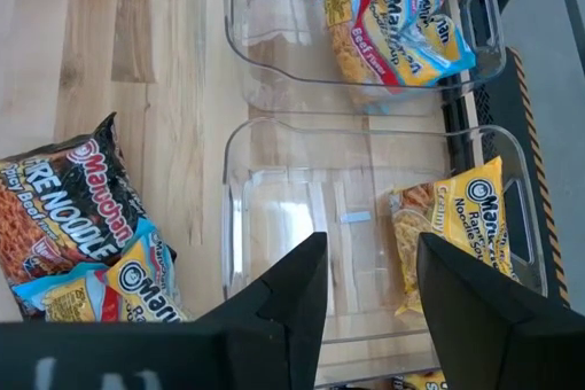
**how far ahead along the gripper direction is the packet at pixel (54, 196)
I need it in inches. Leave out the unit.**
6.4

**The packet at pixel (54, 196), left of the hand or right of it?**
left

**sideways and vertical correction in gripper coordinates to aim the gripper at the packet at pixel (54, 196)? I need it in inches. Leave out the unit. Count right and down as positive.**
(-9.0, 1.9)

